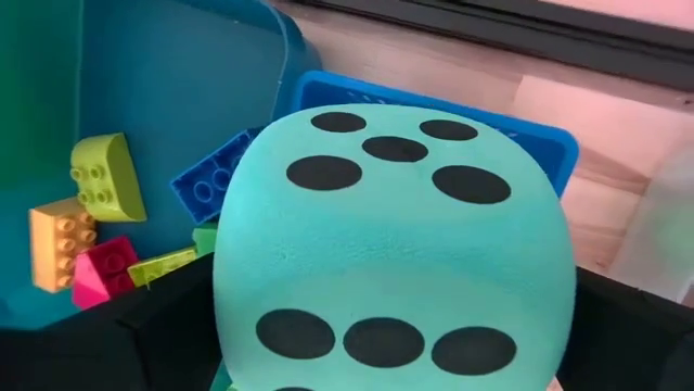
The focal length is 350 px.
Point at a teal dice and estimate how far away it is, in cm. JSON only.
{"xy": [396, 269], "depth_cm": 6.8}
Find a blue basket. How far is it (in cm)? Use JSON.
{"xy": [326, 88], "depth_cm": 14.7}
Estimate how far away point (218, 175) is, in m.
0.21
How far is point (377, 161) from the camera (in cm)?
8.4
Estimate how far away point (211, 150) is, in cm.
22.8
